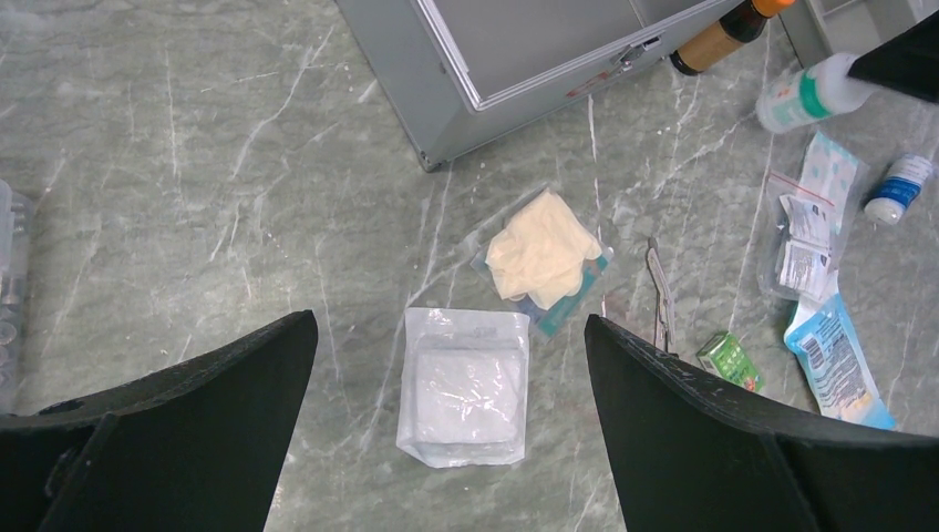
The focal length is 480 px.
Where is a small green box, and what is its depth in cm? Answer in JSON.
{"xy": [722, 355], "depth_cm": 40.1}
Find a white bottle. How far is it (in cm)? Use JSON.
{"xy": [813, 94], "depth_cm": 37.3}
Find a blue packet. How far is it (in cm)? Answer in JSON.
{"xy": [819, 337], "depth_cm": 44.0}
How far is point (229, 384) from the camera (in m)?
0.10
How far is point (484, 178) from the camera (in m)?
0.37
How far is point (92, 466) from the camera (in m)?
0.06
